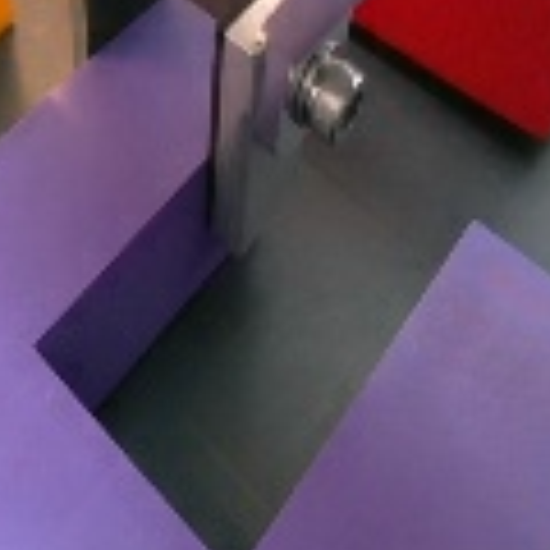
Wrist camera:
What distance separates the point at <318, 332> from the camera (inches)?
Around 6 inches.
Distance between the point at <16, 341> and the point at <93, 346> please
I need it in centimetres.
About 2 centimetres.
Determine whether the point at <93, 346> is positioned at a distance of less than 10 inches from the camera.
Yes
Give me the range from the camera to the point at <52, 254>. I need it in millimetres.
It's roughly 123 millimetres from the lens.
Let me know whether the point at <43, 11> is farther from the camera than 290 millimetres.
No
